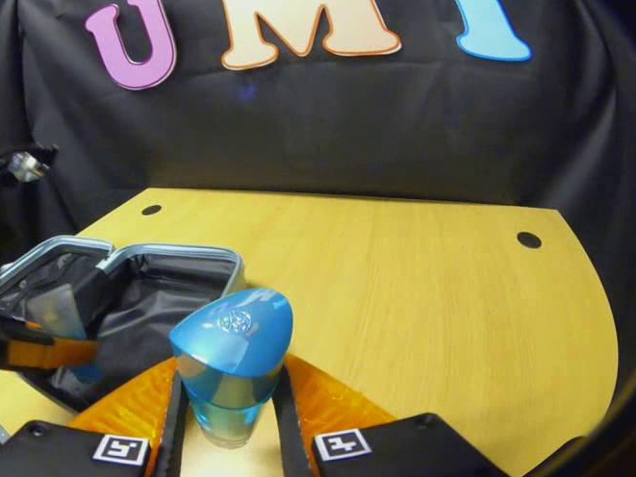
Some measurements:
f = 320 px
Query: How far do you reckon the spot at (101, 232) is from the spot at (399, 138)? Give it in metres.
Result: 0.745
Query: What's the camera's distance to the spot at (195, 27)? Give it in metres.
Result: 0.492
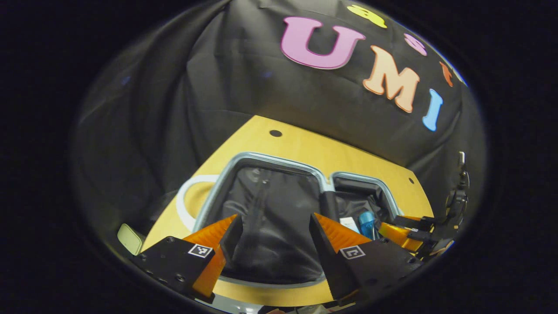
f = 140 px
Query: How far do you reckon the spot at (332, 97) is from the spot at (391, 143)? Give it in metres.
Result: 0.431
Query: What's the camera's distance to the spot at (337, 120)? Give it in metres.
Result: 0.561
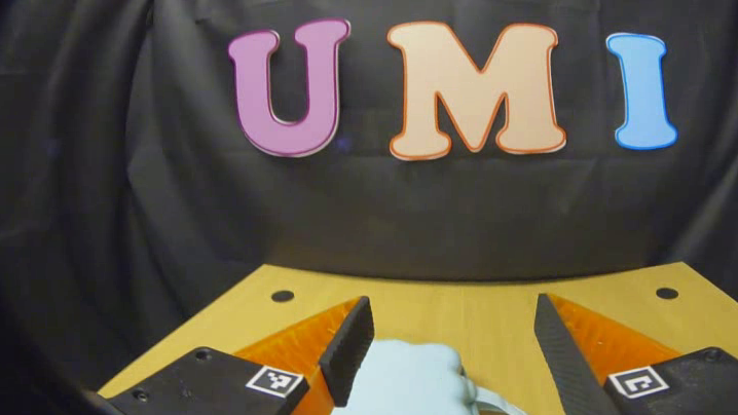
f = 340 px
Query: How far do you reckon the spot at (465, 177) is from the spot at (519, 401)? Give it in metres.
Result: 0.452
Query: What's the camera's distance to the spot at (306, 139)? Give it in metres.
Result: 0.647
